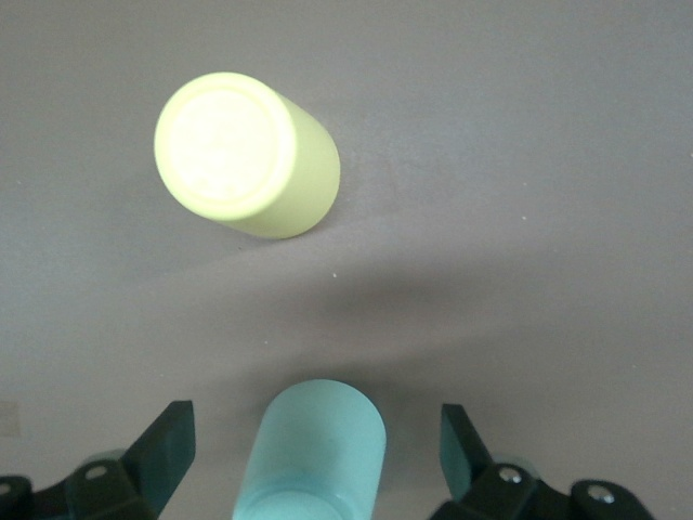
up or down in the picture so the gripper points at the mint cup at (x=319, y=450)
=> down
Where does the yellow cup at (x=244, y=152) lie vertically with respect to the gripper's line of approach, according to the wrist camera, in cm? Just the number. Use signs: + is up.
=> 10.1
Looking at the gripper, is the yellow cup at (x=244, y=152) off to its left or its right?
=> left
